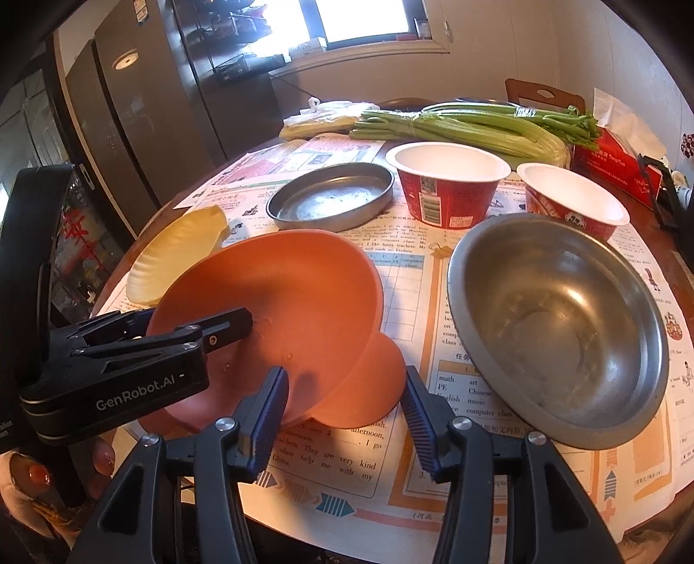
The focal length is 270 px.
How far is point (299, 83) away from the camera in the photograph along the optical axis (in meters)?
1.027

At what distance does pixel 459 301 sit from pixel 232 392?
131mm

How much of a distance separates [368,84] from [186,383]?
145.3 cm

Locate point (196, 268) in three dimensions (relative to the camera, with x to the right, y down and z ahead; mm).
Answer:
(-107, -25, 170)

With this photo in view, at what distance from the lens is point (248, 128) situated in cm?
93.8

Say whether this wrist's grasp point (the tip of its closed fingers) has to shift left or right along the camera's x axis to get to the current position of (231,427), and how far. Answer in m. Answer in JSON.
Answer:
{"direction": "left", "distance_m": 0.037}

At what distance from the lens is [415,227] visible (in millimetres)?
212

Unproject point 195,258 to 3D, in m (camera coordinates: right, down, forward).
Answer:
(-0.157, -0.048, 0.248)

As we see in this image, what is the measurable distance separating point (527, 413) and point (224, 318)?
150 millimetres

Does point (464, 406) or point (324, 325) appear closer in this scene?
point (464, 406)

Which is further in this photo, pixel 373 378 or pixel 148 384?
pixel 373 378

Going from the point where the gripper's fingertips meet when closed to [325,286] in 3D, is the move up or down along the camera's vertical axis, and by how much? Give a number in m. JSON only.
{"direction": "up", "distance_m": 0.047}

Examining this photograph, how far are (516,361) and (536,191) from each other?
0.402ft

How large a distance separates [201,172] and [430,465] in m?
1.119

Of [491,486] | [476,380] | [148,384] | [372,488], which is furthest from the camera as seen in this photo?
[476,380]

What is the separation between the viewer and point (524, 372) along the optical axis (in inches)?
4.62

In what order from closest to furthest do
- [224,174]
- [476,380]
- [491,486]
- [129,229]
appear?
[491,486] → [476,380] → [224,174] → [129,229]

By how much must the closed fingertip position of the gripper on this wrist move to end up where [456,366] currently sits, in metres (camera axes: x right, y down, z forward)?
(0.059, -0.003, 0.000)

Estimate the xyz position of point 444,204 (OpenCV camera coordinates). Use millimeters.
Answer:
(77, -76, 183)

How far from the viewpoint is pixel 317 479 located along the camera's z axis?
0.347ft

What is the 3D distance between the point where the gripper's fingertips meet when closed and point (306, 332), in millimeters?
41

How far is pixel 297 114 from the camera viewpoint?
1.168 meters

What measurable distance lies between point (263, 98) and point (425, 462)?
1462mm

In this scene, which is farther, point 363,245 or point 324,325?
point 363,245

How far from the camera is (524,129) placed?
0.757ft

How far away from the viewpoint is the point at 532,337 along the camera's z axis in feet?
0.416

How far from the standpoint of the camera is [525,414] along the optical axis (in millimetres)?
69
